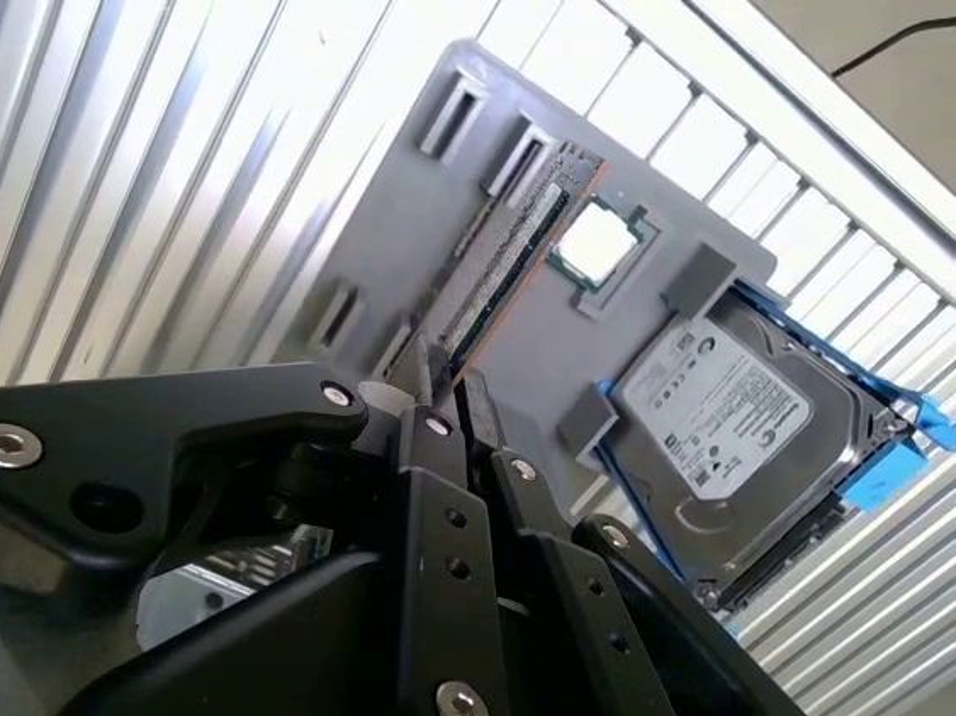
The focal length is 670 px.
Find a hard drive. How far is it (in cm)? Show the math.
Location: (736, 441)
Endpoints: (656, 532), (811, 351)
Apparent size = sqrt((811 - 656)^2 + (532 - 351)^2) = 238 px
Actual size: about 10.0 cm
Depth = focal length * actual size / apparent size = 670 * 10.0 / 238 = 28.2 cm
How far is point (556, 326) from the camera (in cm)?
36.3
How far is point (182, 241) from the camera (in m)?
0.337
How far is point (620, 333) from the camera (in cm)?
36.7
